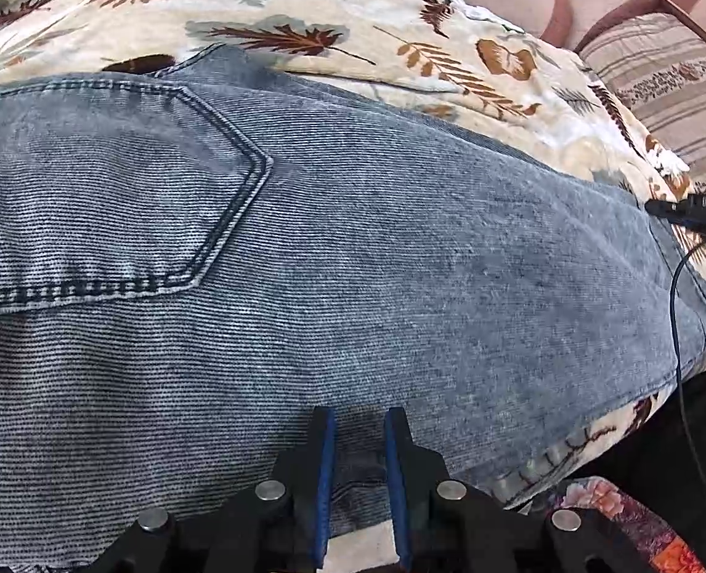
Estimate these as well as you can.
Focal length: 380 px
1. Tell me the distance from the viewpoint to the spot at (337, 490). [centimetres] A rough figure will do. Leave out the unit.
10
2. Tell me the distance from the viewpoint to the spot at (454, 539). [centimetres] A rough figure will do. Leave out the unit.
6
3. Tell me the distance from the viewpoint to the spot at (458, 40). [centimetres] A rough figure will do. Leave out the unit.
39
4. Tell me the distance from the viewpoint to the spot at (175, 359). [centimetres] A rough figure will do. Leave out the unit.
10
5. Tell me the distance from the viewpoint to the spot at (623, 344). [centimetres] A rough figure will do. Leave out the unit.
18
